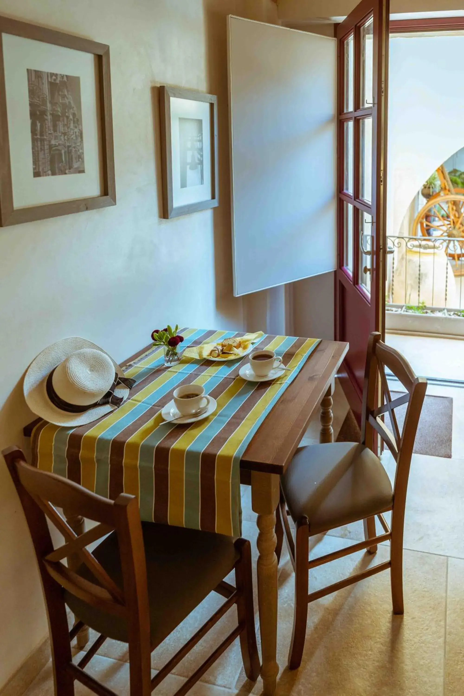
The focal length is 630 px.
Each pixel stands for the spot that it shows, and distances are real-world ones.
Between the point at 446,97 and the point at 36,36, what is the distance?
16.6ft

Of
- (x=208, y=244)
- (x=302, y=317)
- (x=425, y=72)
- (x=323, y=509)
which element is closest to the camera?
(x=323, y=509)

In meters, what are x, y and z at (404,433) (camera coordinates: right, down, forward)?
(0.47, 0.24, 1.75)

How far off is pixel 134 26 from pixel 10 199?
0.90 meters

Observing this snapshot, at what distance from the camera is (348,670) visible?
177 centimetres

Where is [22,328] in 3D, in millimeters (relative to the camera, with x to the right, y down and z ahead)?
(-546, -51, 1649)

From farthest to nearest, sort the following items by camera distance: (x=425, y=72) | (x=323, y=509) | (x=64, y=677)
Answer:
(x=425, y=72) > (x=323, y=509) > (x=64, y=677)

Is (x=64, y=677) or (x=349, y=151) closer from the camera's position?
(x=64, y=677)

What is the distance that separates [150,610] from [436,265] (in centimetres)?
473

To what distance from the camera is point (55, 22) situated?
66.6 inches

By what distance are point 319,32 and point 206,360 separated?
2307 mm

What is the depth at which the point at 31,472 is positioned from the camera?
125cm

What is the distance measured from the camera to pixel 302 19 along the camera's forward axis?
334cm

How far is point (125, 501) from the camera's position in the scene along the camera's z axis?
3.69 feet

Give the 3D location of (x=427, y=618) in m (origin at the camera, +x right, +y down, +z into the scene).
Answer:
(0.60, 0.83, 1.95)

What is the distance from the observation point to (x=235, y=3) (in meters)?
2.96

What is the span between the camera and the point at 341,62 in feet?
10.8

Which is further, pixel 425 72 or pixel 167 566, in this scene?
pixel 425 72

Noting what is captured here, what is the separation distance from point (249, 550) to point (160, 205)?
52.0 inches

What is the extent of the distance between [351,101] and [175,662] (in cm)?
274

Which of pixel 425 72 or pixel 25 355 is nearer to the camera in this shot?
pixel 25 355

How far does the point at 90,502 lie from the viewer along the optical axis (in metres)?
1.17

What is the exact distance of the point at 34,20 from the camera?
161cm
